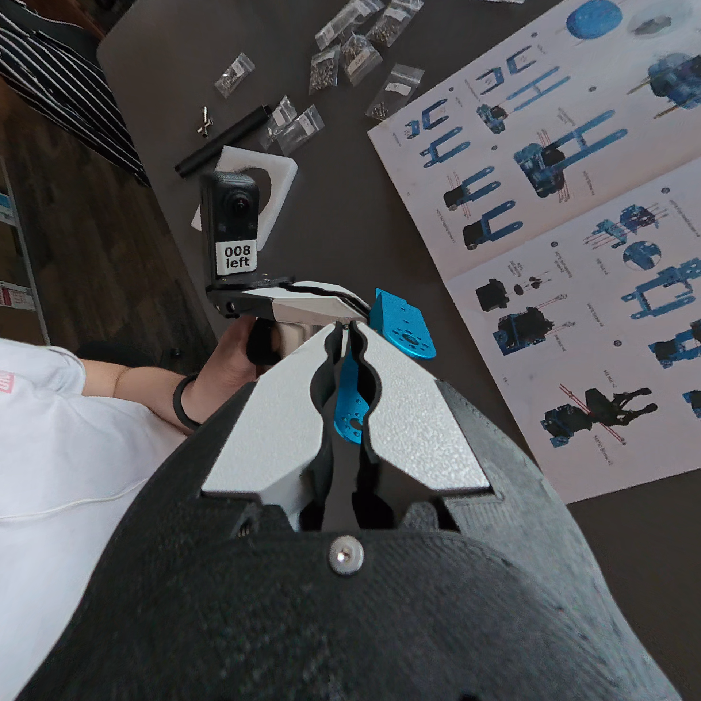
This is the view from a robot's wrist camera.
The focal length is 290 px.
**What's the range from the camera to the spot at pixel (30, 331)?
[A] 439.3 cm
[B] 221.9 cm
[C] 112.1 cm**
B

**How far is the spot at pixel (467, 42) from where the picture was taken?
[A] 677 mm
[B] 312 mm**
B

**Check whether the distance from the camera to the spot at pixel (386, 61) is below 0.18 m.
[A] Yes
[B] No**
B

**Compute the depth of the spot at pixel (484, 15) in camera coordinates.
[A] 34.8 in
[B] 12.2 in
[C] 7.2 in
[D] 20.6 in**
B

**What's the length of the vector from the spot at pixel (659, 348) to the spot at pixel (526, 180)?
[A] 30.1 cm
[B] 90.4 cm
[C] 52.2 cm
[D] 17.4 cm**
D

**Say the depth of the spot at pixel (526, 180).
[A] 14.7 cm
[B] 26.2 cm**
B

